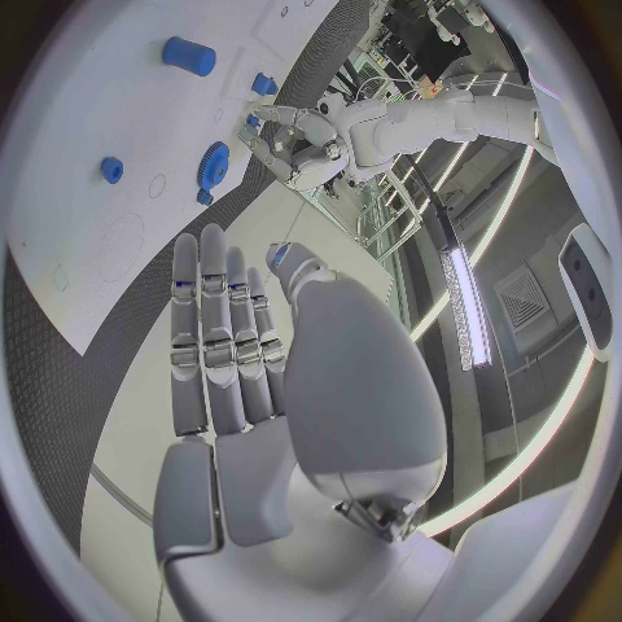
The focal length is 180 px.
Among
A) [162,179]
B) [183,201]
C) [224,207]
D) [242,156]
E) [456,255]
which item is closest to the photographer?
[162,179]

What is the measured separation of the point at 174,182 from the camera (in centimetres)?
15.2

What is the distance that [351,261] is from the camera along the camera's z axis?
132.0 centimetres

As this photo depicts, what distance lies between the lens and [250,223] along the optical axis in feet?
3.438

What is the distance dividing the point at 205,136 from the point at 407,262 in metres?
3.226

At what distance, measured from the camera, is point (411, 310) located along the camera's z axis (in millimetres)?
2343

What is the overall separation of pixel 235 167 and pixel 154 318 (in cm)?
28.2

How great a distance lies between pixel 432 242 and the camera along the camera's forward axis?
2.316m

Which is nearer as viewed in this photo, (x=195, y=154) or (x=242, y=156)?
(x=195, y=154)

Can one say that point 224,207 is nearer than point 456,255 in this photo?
Yes

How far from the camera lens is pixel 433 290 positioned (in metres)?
2.243

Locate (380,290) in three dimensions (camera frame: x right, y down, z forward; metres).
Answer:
(0.636, -0.129, 1.399)

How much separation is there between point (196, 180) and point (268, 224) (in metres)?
0.979

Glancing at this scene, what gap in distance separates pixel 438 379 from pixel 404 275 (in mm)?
1491

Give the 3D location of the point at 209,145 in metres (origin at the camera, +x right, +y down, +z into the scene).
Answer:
(-0.126, -0.173, 0.170)

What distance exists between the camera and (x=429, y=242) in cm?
238.4

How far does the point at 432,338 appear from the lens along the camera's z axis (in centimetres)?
192.7

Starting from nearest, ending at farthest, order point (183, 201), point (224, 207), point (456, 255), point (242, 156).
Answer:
point (183, 201), point (242, 156), point (224, 207), point (456, 255)

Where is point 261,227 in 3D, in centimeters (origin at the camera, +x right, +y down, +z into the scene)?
(-29.2, -43.6, 108.4)

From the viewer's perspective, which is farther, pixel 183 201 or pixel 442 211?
pixel 442 211

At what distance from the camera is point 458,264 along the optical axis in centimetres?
48.7

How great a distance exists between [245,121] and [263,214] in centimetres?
96.3

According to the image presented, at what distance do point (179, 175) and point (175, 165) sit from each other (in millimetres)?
18
